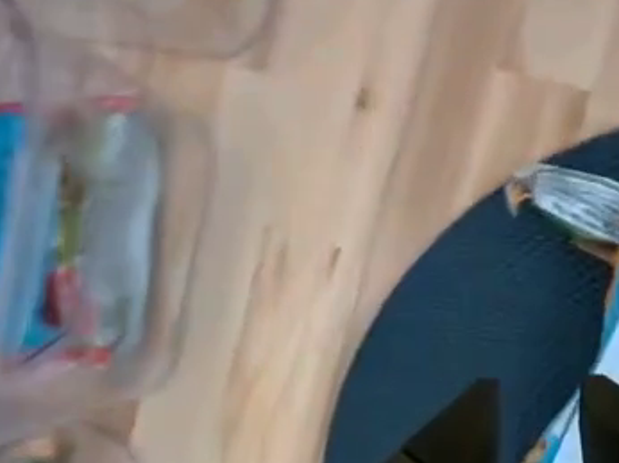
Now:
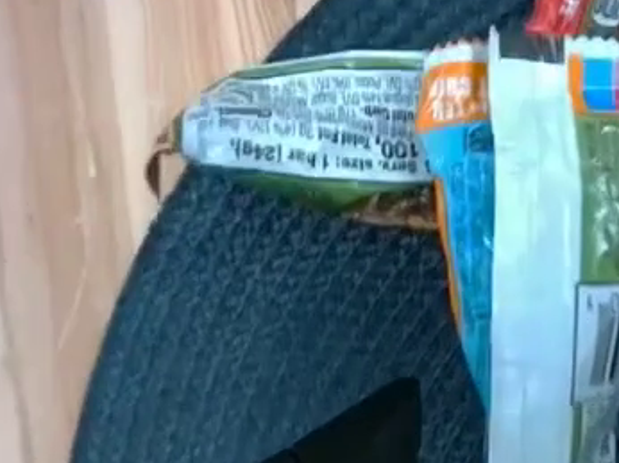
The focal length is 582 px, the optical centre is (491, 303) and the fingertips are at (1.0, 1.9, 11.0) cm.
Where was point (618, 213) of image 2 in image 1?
out of view
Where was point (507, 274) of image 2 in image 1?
out of view
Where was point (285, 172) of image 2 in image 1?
[565, 220]
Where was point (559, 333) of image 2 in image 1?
out of view
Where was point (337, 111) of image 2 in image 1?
[593, 201]
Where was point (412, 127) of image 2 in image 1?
[618, 218]
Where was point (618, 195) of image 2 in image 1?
out of view
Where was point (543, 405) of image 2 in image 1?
out of view
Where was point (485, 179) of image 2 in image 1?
out of view
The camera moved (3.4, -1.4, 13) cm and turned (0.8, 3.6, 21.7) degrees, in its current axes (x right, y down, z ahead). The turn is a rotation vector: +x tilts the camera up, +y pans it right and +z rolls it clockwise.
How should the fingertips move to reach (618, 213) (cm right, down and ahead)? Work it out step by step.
Same point in image 1: out of view, so can't triangulate
Estimated depth ≈ 9.1 cm
Right of the camera = (x - centre x) × depth / focal length = (618 - 491) × 9.1 / 582 = 2.0 cm
Down from the camera = (y - centre y) × depth / focal length = (213 - 303) × 9.1 / 582 = -1.4 cm
From the fingertips = (right, down, depth) - fingertips = (2.0, -1.4, 9.1) - (1.0, 1.9, 11.0) = (1.0, -3.3, -1.9) cm
Between the fingers? no
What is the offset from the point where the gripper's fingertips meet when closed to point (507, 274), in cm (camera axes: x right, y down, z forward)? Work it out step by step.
Same point in image 1: out of view, so can't triangulate
Estimated depth ≈ 9.0 cm
Right of the camera = (x - centre x) × depth / focal length = (507 - 491) × 9.0 / 582 = 0.2 cm
Down from the camera = (y - centre y) × depth / focal length = (274 - 303) × 9.0 / 582 = -0.4 cm
From the fingertips = (right, down, depth) - fingertips = (0.2, -0.4, 9.0) - (1.0, 1.9, 11.0) = (-0.8, -2.3, -2.0) cm
Between the fingers? no
